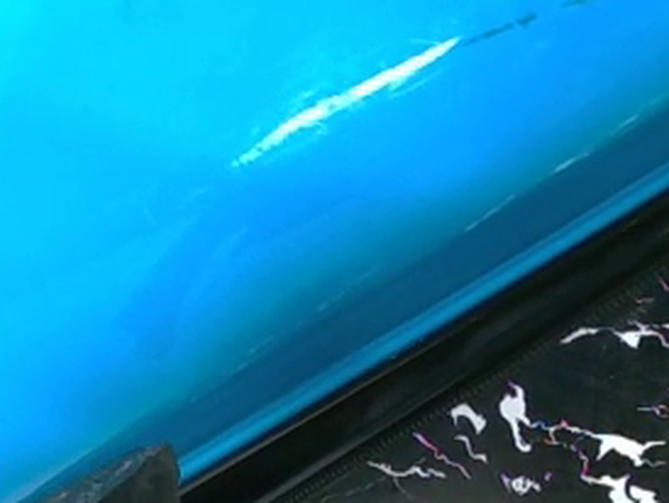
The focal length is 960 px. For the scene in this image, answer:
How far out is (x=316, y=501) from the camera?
360 millimetres

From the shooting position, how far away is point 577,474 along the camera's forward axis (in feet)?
1.024

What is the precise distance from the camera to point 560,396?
1.039 feet

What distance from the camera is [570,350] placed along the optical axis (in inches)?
12.42

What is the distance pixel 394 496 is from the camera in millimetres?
344

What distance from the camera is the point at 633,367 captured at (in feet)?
1.002

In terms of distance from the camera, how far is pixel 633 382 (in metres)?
0.305

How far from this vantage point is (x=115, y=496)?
12.5 centimetres

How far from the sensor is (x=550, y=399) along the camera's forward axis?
0.318m
